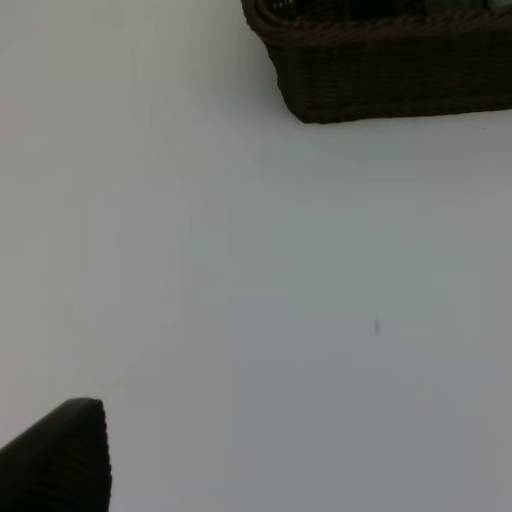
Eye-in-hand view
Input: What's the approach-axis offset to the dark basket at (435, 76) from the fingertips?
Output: 39.5 cm from the fingertips.
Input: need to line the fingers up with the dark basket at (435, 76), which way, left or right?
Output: Right, that's it.
